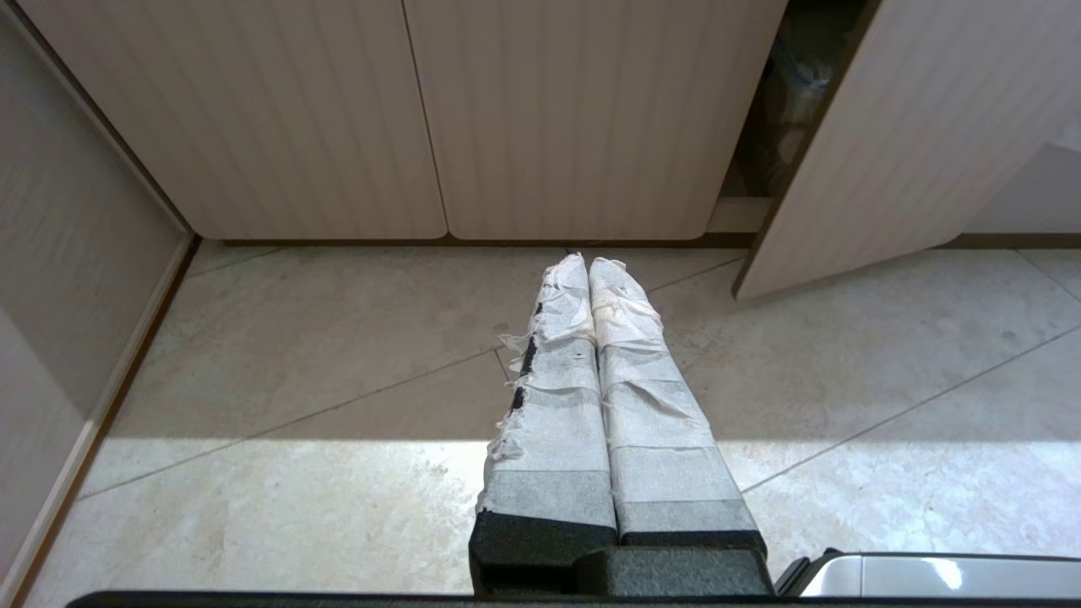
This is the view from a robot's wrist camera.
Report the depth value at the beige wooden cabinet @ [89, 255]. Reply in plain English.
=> Estimated at 77.5cm.
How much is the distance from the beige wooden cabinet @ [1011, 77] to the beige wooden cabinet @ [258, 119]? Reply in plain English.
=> It comes to 96.8cm.
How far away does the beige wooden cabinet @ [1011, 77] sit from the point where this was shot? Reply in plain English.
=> Approximately 67.5cm.
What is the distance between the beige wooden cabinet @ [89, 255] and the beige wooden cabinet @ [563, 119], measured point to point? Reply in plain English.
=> roughly 69.8cm
